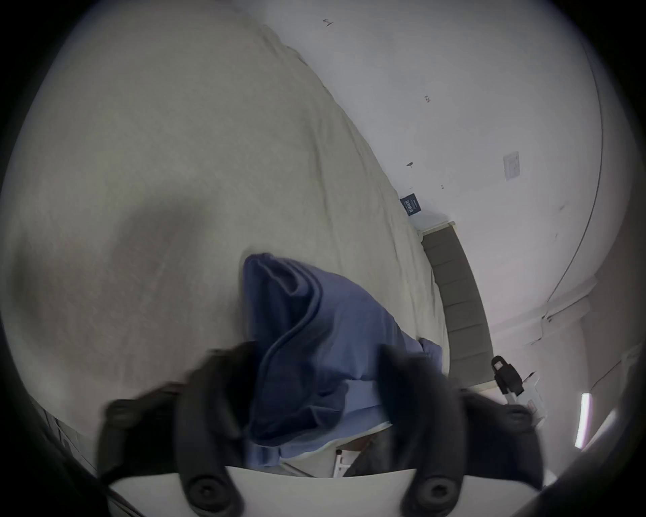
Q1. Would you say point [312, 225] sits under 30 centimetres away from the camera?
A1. Yes.

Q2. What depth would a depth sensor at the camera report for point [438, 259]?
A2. 116.7 centimetres.

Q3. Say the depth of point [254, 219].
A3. 13.5 centimetres.

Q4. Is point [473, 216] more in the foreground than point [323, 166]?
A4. No.

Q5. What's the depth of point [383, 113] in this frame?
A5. 82.0 centimetres.

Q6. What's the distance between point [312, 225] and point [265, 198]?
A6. 6.0 centimetres.

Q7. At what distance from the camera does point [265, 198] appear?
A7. 15.1 centimetres.

